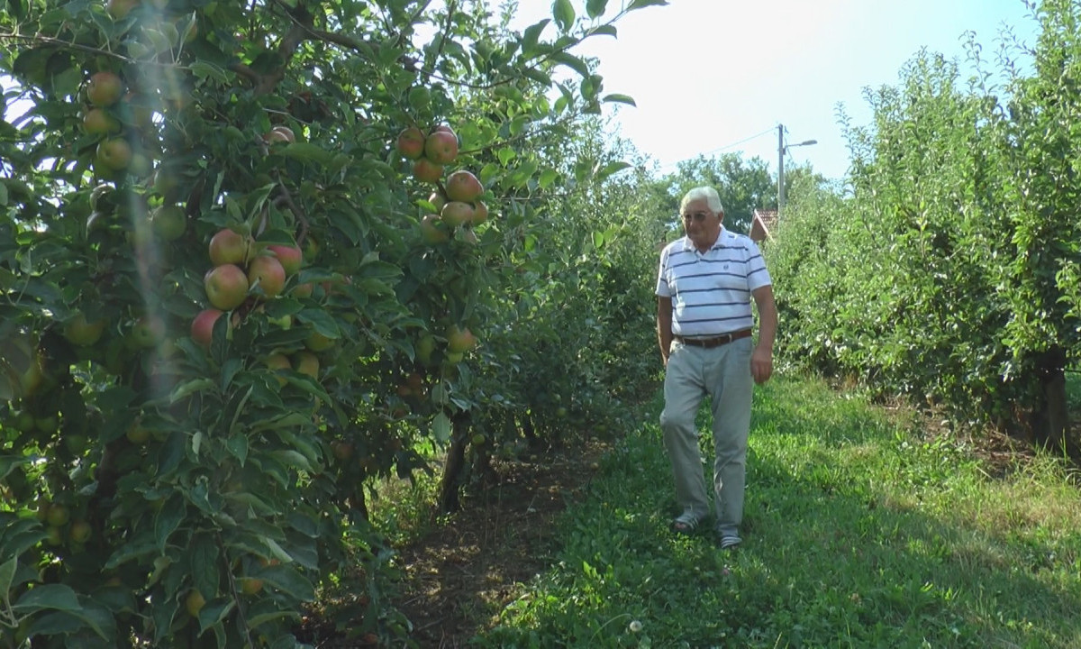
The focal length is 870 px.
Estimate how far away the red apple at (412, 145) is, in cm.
214.3
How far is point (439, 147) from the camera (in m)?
2.14
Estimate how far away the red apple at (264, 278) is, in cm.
155.3
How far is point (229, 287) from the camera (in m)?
1.53
